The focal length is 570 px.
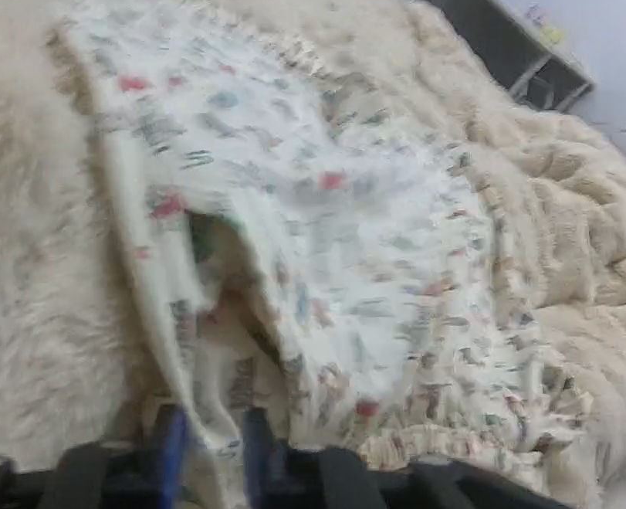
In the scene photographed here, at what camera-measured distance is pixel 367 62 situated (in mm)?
978

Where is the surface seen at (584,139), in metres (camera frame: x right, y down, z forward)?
(0.565, -0.237, 1.066)

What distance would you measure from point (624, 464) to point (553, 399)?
0.536 ft

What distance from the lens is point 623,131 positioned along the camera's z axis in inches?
76.62

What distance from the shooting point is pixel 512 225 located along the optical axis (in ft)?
1.94

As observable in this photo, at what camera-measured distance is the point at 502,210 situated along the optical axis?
60.5cm

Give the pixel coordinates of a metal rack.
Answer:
(488, 12)

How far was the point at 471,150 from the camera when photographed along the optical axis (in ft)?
2.15

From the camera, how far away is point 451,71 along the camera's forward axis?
3.591 ft

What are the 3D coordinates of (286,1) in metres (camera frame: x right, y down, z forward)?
(-0.036, -0.491, 1.035)

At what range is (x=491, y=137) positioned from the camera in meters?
0.98

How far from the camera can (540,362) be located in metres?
0.44
